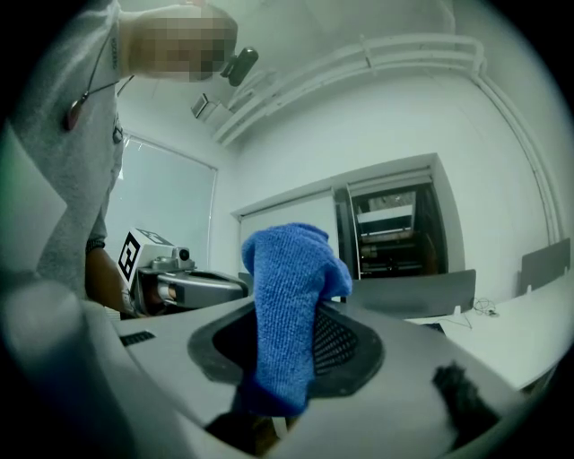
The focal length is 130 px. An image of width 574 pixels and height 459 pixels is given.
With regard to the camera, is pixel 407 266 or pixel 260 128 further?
pixel 260 128

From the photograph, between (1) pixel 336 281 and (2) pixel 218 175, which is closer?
(1) pixel 336 281

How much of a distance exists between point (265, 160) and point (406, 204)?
66.09 inches

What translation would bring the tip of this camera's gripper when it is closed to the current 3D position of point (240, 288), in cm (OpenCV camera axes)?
(-4.3, 0.8, 2.5)

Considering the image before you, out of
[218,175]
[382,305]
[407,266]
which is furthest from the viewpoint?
[218,175]

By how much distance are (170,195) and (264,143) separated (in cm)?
130.1

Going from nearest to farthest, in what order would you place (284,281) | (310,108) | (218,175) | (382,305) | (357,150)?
(284,281) → (382,305) → (357,150) → (310,108) → (218,175)

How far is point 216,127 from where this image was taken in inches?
62.46

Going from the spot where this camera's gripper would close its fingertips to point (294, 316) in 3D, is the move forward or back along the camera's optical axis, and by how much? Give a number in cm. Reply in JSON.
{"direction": "back", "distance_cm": 3.7}

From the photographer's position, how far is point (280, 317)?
0.228ft

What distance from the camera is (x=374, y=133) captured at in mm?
838

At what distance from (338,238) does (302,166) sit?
0.730 m

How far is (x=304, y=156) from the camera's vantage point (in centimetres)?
119.0

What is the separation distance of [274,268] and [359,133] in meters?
1.331

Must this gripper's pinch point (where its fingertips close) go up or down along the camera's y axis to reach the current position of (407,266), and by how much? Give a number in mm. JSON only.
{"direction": "down", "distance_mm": 316}

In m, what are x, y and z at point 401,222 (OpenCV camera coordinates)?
(1.186, -0.081, 1.166)

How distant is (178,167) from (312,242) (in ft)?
6.116

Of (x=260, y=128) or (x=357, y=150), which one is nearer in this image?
(x=357, y=150)

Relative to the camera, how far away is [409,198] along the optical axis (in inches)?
44.86

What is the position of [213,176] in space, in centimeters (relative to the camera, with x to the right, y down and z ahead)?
(-100.4, -72.9, 159.8)

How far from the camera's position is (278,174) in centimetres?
134.8

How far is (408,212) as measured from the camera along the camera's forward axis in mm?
1144

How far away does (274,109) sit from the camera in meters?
1.244

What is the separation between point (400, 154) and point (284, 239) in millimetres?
1165

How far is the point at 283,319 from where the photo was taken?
6.9cm

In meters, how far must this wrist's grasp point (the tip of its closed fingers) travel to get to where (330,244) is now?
1.058

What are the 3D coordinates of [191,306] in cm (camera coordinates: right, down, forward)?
(-10.1, 7.9, 11.2)
